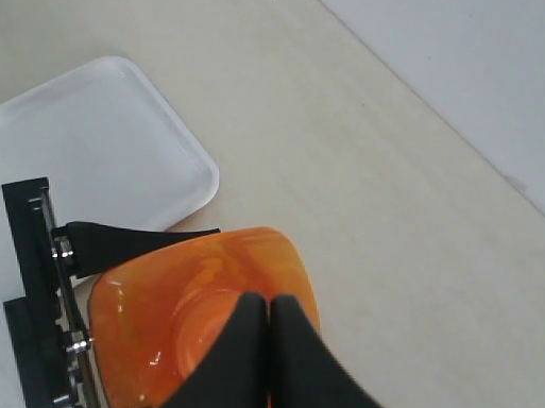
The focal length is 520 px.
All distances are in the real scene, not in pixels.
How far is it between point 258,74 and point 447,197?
203 mm

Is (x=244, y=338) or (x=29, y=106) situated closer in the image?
(x=244, y=338)

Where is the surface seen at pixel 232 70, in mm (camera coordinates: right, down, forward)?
(-38, -125, 490)

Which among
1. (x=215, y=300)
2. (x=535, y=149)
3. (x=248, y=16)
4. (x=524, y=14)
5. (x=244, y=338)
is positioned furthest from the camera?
(x=248, y=16)

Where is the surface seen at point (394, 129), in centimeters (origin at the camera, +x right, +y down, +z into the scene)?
(10.9, -6.7, 46.8)

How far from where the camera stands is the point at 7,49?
0.492 meters

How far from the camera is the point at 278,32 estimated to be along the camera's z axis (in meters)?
0.512

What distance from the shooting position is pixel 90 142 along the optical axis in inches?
17.69

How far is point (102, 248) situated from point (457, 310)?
0.935ft

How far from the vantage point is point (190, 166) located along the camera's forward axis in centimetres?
44.3

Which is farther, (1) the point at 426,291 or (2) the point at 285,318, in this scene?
(1) the point at 426,291

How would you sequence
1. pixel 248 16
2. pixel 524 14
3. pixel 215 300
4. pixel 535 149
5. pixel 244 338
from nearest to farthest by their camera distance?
1. pixel 244 338
2. pixel 215 300
3. pixel 524 14
4. pixel 535 149
5. pixel 248 16

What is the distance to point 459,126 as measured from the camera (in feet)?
1.551

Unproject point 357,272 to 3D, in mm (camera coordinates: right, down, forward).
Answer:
(66, 53, 409)

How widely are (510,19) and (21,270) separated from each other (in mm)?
363

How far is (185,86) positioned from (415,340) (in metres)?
0.293

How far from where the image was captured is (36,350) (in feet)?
0.651

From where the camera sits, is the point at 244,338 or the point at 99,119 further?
the point at 99,119

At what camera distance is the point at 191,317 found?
0.177 metres

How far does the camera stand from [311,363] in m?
0.087

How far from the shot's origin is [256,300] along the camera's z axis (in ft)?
0.373

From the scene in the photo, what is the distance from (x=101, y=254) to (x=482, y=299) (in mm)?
302

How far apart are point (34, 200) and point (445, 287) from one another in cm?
30.4
